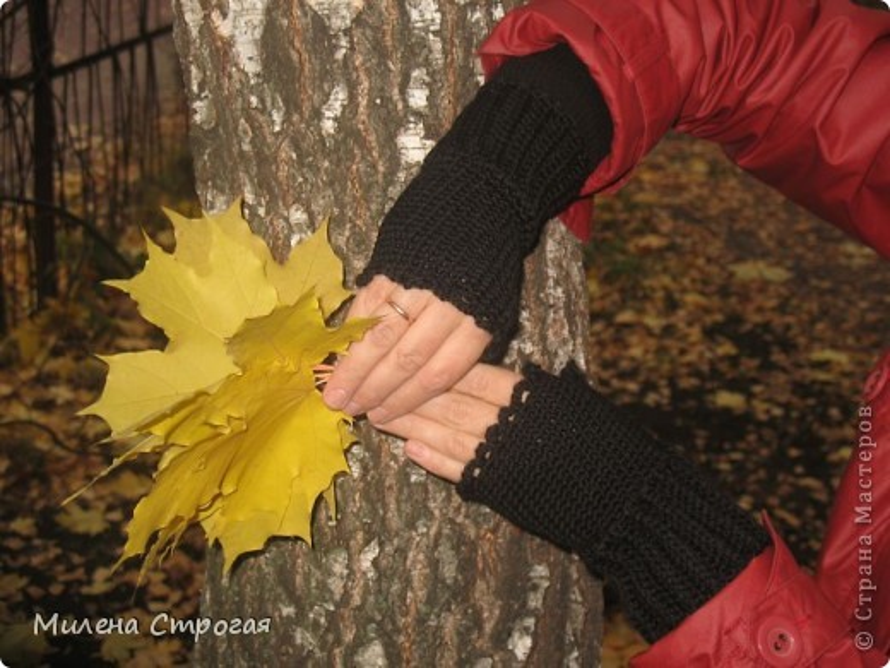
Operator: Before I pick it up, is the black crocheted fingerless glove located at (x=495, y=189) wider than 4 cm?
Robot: Yep
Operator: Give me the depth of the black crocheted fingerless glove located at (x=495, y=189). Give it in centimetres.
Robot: Depth: 85.1 cm.
